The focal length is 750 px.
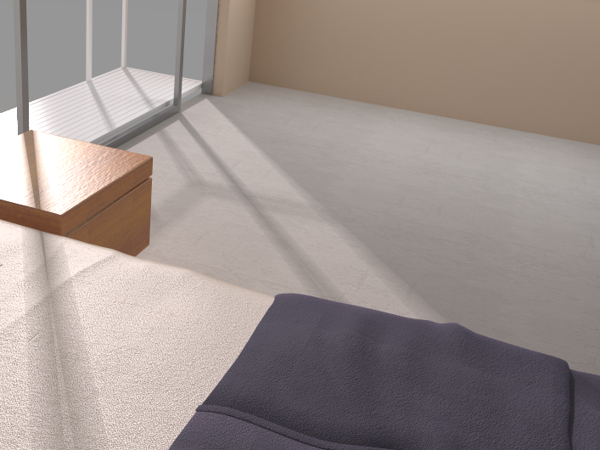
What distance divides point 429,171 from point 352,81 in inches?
60.8

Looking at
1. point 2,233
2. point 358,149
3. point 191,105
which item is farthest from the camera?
point 191,105

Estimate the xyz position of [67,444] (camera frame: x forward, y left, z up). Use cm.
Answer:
(145, 45, -42)

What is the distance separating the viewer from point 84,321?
1824 millimetres

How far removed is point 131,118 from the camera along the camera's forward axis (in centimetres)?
481

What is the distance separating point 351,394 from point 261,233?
2.07m

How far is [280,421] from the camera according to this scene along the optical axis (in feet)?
5.11

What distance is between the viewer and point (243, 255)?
3443 mm

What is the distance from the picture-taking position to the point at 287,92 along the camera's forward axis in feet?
19.9

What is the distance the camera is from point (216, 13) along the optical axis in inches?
217

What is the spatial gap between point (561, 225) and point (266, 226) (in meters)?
1.65

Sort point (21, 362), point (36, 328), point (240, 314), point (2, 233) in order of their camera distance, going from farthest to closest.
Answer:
point (2, 233) > point (240, 314) > point (36, 328) > point (21, 362)

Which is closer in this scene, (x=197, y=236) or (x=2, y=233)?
(x=2, y=233)

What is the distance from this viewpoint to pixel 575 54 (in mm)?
5467

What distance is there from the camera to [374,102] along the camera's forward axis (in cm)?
602

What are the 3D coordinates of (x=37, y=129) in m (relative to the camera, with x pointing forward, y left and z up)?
(4.43, 1.58, 0.57)

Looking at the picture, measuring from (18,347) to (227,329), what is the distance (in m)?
0.49

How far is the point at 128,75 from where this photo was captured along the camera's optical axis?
5.73 meters

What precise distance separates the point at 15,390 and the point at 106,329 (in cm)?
29

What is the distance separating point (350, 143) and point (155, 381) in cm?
360

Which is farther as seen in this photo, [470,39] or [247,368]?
[470,39]

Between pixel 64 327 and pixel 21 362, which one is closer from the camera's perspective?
pixel 21 362

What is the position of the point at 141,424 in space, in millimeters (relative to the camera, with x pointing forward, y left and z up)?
(1526, 321, -401)
